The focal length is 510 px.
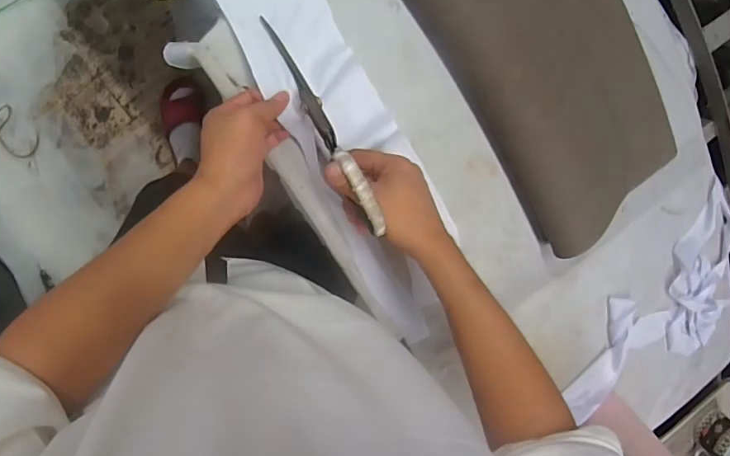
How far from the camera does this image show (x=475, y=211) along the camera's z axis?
58.0 centimetres

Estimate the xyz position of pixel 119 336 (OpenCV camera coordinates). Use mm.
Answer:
(-174, 76, 328)

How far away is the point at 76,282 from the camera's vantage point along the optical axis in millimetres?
323

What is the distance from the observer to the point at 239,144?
16.23 inches

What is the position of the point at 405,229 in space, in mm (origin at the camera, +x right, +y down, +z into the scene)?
(36, 1, 454)

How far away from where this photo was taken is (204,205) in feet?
1.311

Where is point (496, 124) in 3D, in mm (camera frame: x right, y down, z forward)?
(145, -113, 534)

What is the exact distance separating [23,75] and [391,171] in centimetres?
111.9

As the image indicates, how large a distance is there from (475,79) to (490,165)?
0.107 meters

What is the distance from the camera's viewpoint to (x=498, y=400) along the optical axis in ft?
1.378

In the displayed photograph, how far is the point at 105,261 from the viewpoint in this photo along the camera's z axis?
0.340m

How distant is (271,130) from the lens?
50.2 cm

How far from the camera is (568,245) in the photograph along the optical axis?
1.874 ft

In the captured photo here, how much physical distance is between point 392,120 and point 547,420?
32.3 cm

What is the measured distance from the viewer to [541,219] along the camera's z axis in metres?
0.576

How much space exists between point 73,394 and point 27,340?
0.163 ft

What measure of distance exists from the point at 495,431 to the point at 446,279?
14.3 cm
